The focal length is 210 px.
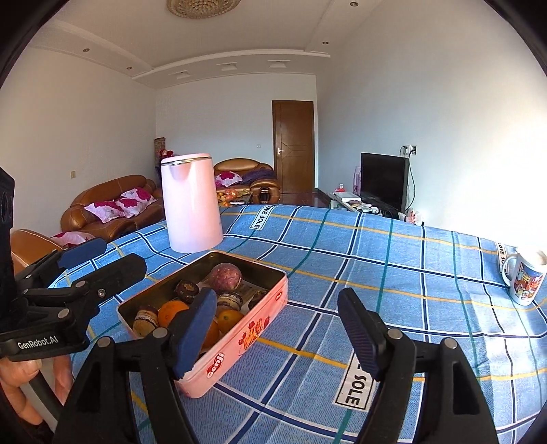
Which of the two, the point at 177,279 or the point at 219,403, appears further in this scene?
the point at 177,279

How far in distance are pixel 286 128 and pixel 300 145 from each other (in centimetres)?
47.6

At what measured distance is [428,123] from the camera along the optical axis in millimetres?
1101

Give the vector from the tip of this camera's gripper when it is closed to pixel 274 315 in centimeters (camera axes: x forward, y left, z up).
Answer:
(13.6, 0.3, -6.9)

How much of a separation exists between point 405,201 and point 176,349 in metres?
1.728

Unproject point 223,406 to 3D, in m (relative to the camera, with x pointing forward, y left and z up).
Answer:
(0.146, 0.050, -0.163)

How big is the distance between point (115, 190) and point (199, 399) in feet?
10.312

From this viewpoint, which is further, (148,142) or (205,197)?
(148,142)

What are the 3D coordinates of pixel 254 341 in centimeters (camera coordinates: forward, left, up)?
(22.9, 2.6, -12.8)

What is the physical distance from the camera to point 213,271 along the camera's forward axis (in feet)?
0.980

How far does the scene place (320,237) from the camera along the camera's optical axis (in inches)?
17.63

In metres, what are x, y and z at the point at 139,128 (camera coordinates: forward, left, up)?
(3.100, 2.697, 2.108)

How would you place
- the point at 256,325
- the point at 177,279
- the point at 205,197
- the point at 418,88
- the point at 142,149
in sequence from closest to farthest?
the point at 256,325 → the point at 177,279 → the point at 205,197 → the point at 418,88 → the point at 142,149

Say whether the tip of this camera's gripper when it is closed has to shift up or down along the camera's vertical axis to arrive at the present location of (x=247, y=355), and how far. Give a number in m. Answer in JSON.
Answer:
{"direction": "down", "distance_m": 0.100}

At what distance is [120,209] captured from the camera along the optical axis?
1.956m

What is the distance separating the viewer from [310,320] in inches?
10.17

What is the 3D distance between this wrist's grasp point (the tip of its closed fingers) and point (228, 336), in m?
0.095

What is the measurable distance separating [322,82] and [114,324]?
4.480 m

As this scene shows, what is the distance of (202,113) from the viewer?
368.4 centimetres

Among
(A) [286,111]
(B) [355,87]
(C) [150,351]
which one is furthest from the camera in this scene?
(A) [286,111]

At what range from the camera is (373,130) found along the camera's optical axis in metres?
1.937

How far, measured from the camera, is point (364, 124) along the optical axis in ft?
6.932

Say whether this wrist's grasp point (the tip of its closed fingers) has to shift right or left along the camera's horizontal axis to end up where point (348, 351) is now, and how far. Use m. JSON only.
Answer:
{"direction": "right", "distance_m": 0.082}

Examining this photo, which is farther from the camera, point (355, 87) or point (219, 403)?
point (355, 87)

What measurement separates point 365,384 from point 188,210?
43.4 cm

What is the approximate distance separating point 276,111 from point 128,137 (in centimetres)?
302.6

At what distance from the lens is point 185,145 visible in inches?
153.24
